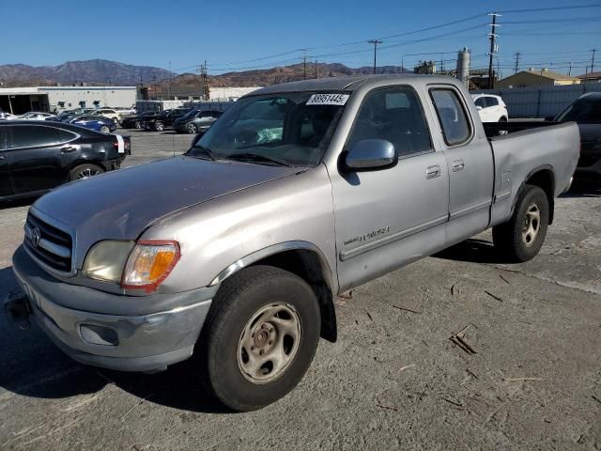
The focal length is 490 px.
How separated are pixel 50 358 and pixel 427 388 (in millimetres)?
2570

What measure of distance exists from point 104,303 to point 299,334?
1097mm

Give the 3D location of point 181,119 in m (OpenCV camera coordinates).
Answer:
(-7.55, -6.71, 31.02)

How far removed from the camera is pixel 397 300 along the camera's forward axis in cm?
423

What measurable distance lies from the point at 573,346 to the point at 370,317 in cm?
144

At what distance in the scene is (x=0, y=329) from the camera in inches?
153

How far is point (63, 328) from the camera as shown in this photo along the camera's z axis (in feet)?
8.19

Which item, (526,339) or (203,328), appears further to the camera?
(526,339)

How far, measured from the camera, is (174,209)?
8.30ft

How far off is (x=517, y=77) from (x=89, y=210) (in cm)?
8640

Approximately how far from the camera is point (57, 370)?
327cm

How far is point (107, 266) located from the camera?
242 centimetres

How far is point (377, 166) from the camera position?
121 inches

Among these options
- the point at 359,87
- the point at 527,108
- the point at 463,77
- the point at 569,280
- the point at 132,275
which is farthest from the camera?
the point at 463,77

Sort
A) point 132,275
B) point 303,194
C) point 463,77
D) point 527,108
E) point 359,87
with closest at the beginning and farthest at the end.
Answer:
point 132,275, point 303,194, point 359,87, point 527,108, point 463,77

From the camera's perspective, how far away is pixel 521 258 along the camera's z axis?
4953 mm

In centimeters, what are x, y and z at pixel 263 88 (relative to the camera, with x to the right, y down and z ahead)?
(-32, -117, 418)

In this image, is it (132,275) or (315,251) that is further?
(315,251)

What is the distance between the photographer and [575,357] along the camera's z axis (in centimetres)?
324

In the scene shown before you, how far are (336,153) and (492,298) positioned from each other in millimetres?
2107

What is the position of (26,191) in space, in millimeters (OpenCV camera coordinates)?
(-4675, -585, 8336)

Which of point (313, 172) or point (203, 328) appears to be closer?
point (203, 328)

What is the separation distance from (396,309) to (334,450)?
1.77 meters
